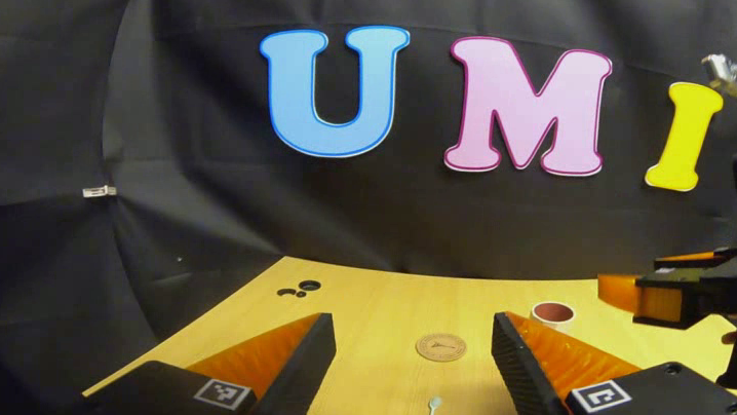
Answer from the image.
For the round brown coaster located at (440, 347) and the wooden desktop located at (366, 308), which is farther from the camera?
The wooden desktop.
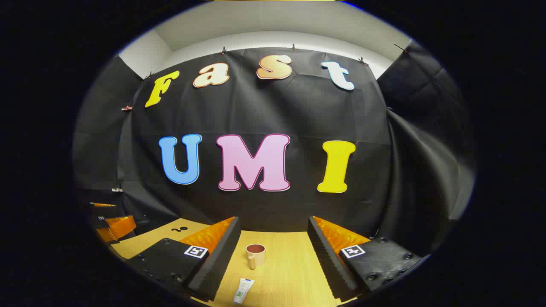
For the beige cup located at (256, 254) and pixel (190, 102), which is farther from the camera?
Pixel (190, 102).
